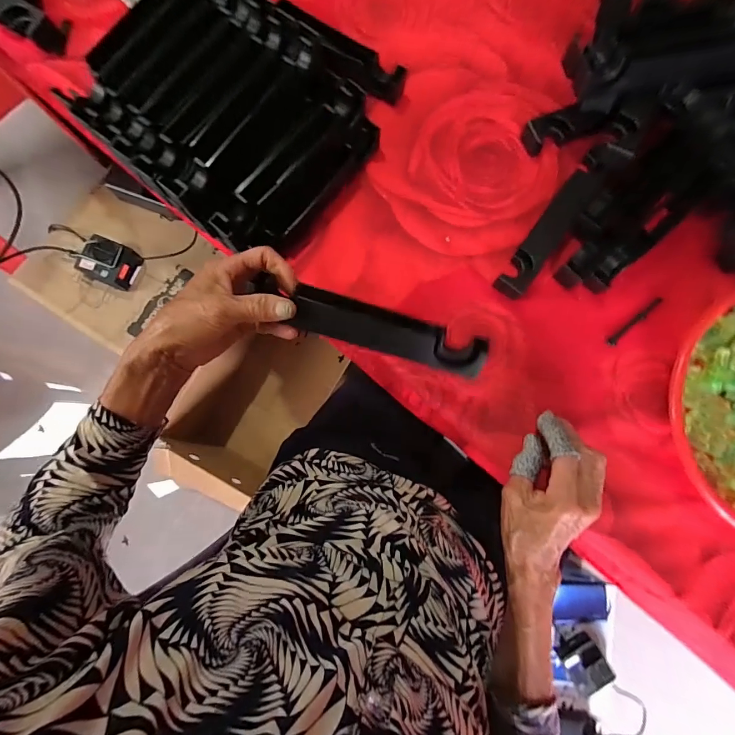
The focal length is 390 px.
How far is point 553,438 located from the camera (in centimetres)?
34.4

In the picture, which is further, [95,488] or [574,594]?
[574,594]

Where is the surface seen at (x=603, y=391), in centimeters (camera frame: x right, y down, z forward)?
(24.3, 2.5, 40.0)

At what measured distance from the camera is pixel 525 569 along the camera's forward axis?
34.5 centimetres

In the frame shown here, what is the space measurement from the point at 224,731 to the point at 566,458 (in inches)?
11.71

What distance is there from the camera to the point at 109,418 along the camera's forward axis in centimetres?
31.4

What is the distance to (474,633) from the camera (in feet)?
1.156

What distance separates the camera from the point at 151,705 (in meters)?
0.179

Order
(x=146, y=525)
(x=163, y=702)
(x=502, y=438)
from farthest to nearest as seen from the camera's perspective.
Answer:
(x=146, y=525) → (x=502, y=438) → (x=163, y=702)

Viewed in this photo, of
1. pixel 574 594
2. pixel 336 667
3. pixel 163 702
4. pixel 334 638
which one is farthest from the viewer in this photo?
pixel 574 594

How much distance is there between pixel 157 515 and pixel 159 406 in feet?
2.265

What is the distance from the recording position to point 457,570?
0.378 metres

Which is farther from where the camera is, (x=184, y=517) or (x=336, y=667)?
(x=184, y=517)

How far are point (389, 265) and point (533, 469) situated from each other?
0.250 metres

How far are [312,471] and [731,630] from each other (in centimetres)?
44.0

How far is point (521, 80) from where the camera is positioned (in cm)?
44.1

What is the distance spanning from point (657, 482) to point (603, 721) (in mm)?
688

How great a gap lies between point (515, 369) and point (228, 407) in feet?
2.276

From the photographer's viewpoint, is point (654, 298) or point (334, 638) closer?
point (334, 638)

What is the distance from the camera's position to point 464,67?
1.459ft

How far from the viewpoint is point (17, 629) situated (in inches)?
7.73

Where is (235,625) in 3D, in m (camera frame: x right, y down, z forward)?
(-0.083, 0.161, 0.242)

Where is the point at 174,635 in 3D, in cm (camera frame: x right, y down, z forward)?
(-11.2, 15.6, 22.5)
